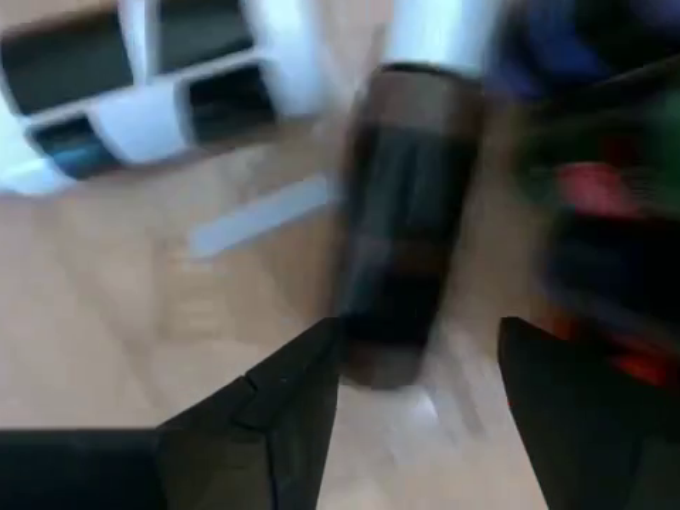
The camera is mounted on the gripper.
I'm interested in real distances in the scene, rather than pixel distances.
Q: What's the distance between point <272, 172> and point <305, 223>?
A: 1.8 centimeters
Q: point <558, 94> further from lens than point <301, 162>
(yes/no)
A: no
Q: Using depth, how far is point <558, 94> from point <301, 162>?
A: 7.1 centimeters
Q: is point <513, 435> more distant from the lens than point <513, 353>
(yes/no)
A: yes
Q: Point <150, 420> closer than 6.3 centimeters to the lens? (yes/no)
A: no
